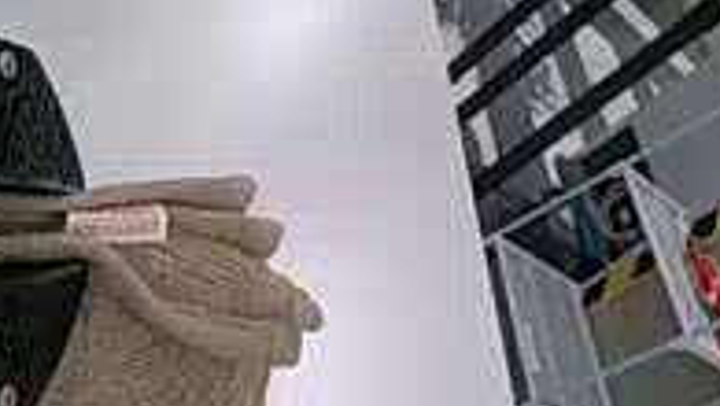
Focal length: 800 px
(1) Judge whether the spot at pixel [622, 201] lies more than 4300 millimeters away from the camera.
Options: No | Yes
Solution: No
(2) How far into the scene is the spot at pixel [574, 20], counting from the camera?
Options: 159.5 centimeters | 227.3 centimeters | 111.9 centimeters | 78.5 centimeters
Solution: 227.3 centimeters
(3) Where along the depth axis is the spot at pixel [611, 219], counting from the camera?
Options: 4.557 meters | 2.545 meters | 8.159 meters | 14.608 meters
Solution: 2.545 meters
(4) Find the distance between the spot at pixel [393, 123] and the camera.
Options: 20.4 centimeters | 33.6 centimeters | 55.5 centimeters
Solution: 55.5 centimeters
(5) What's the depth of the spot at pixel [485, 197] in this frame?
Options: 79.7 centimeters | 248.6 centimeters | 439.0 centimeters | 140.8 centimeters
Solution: 248.6 centimeters
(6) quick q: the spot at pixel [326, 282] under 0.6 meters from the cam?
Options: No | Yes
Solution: Yes
